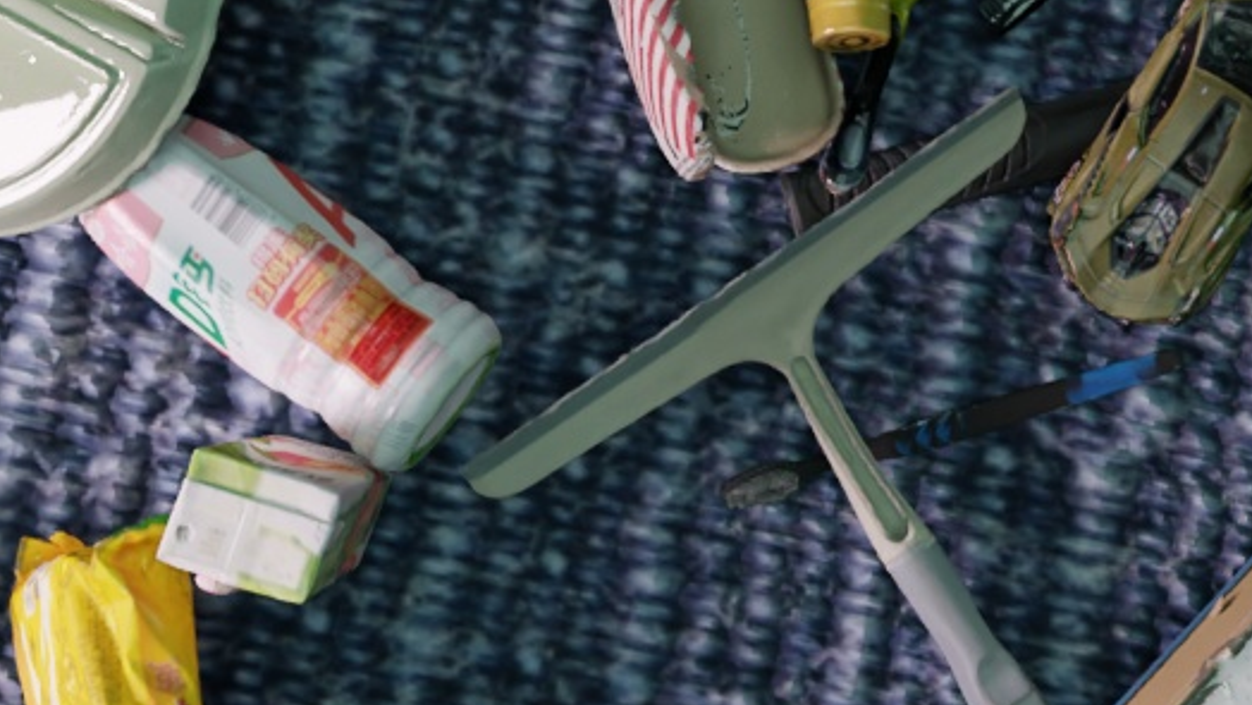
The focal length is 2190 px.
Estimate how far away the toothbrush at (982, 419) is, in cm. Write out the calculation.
Opposite edges: (722, 498), (1185, 361)
Physical size across the line of sight ≈ 18.6 cm
Size in the image = √((1185 − 722)² + (498 − 361)²) = 483 px
Depth = focal length × physical size / size in the image = 2190 × 18.6 / 483 = 84.3 cm
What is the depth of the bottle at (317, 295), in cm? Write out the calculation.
Opposite edges: (139, 170), (461, 412)
Physical size across the line of sight ≈ 14.9 cm
Size in the image = √((461 − 139)² + (412 − 170)²) = 403 px
Depth = focal length × physical size / size in the image = 2190 × 14.9 / 403 = 81.0 cm
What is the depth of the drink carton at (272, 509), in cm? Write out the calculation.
Opposite edges: (166, 520), (374, 520)
Physical size across the line of sight ≈ 7.3 cm
Size in the image = 374 − 166 = 208 px
Depth = focal length × physical size / size in the image = 2190 × 7.3 / 208 = 76.9 cm
